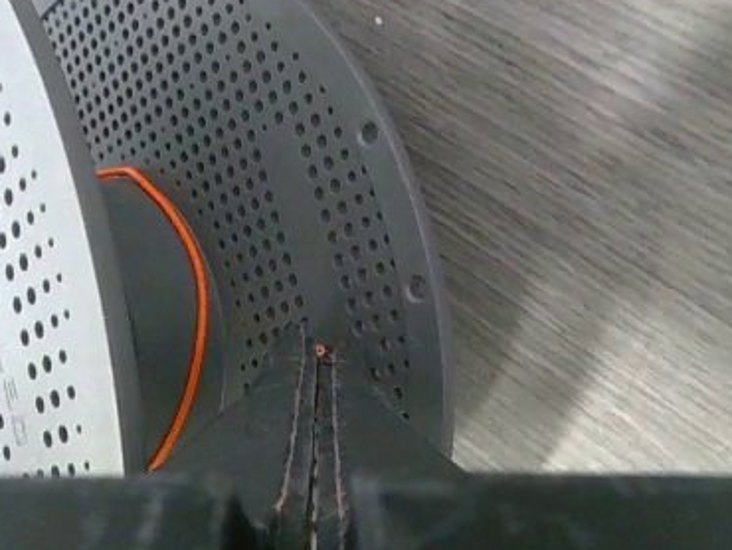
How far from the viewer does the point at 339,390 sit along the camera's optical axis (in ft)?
0.36

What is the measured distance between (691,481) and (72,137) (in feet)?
0.32

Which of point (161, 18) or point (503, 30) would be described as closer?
point (503, 30)

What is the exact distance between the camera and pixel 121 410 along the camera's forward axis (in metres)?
0.11

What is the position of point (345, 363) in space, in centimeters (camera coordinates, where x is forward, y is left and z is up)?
(12.4, 0.3, -1.4)

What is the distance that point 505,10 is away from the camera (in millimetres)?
150

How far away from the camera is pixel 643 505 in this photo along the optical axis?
0.04 metres

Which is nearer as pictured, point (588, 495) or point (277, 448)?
point (588, 495)

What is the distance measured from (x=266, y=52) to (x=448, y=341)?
72 mm

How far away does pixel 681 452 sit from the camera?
161 mm

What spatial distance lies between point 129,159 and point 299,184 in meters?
0.06

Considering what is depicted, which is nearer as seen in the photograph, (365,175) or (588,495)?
(588,495)

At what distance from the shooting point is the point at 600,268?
0.16 metres

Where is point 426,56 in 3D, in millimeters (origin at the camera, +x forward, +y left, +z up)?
(165, -13, 47)

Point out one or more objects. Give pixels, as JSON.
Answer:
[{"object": "thin orange cable", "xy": [202, 309]}]

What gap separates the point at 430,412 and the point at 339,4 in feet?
0.30

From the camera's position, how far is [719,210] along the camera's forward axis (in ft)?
0.46

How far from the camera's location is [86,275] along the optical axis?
107 mm
